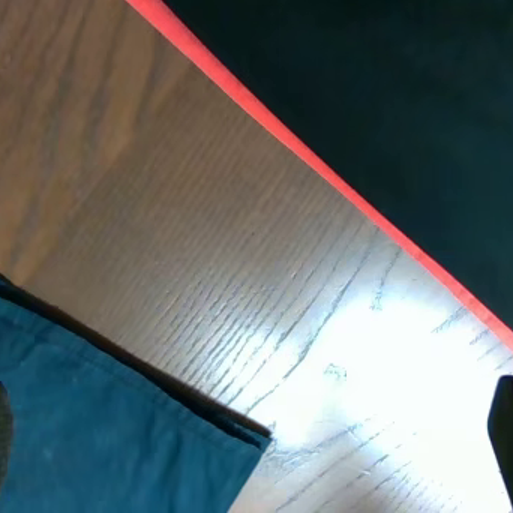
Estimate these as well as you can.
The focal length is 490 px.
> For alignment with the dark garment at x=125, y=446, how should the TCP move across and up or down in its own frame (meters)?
0.081 m to the left; 0.187 m down
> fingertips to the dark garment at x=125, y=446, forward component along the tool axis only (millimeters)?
About 164 mm
